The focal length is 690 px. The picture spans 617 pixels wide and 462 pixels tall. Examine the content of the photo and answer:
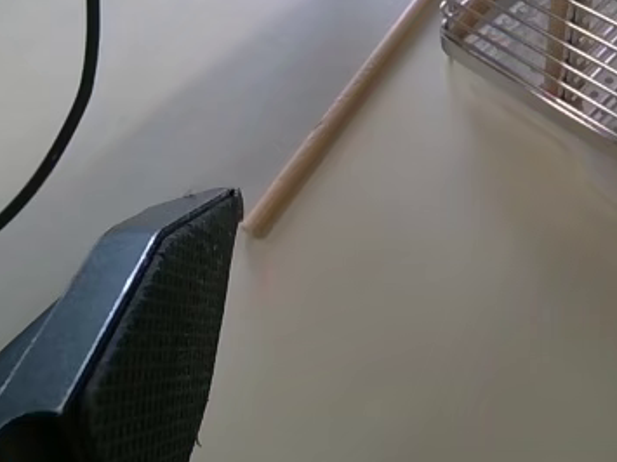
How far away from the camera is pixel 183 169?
29.9 cm

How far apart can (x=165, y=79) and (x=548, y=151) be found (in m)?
0.179

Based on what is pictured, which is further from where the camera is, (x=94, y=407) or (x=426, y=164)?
(x=426, y=164)

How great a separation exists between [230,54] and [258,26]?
0.072 ft

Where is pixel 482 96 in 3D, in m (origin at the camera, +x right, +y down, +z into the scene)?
(0.077, -0.060, 0.295)

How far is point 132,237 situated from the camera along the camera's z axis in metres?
0.079

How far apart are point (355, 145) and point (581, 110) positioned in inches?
3.76

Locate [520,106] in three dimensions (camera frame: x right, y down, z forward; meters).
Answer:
(0.092, -0.054, 0.289)

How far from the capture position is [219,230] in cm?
9.5

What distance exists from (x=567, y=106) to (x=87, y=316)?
0.809 feet

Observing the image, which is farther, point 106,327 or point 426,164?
point 426,164

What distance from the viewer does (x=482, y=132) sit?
28.4 centimetres

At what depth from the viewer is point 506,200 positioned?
265 mm

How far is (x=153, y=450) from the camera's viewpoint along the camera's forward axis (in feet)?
0.240

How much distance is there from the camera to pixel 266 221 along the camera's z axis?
0.917 feet

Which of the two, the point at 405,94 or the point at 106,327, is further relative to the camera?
the point at 405,94

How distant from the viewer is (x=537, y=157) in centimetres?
27.3

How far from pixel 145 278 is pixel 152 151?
0.244 metres

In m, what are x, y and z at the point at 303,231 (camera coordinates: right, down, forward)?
(-0.002, 0.000, 0.275)

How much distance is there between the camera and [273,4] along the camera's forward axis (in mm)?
344
